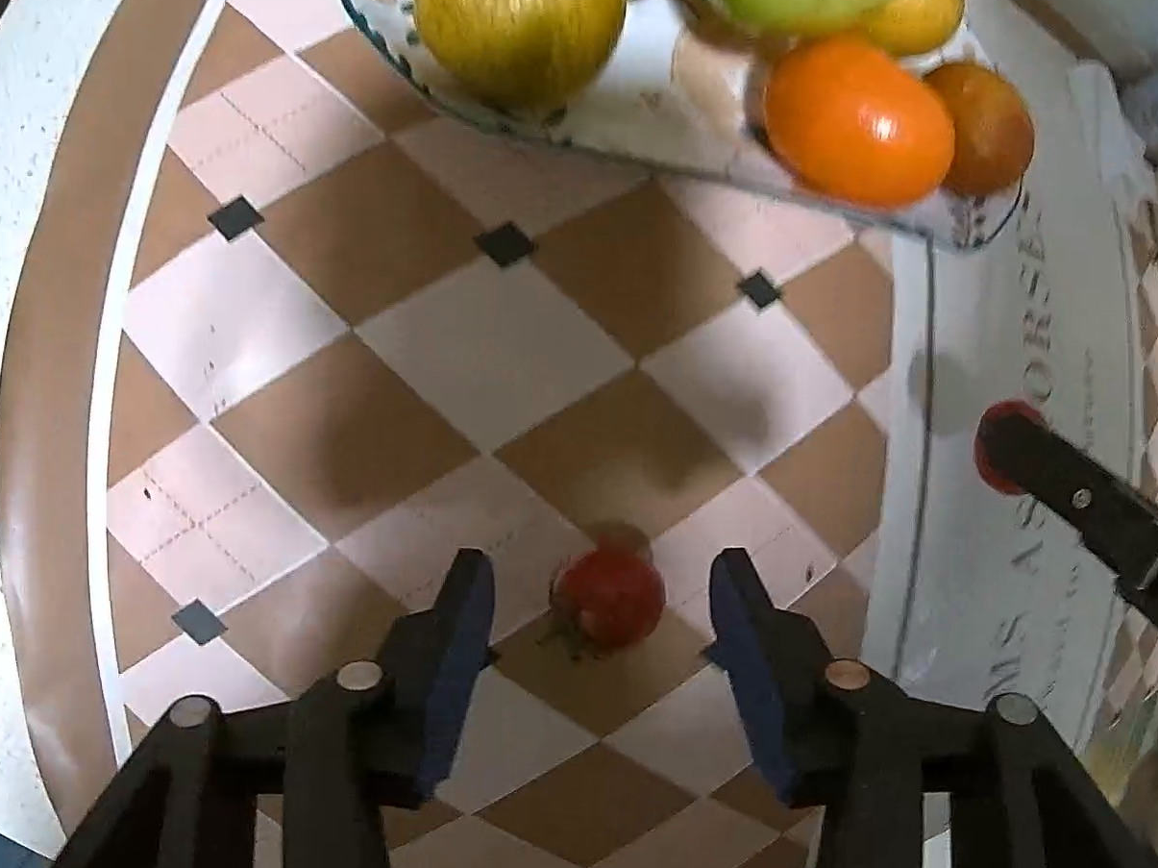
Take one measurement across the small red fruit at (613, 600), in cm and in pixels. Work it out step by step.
Physical size ≈ 2.9 cm
Endpoints: (574, 561), (648, 635)
Apparent size = √((648 - 574)² + (635 - 561)²) = 105 px
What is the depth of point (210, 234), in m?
0.140
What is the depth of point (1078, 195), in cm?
25.6
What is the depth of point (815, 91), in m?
0.137
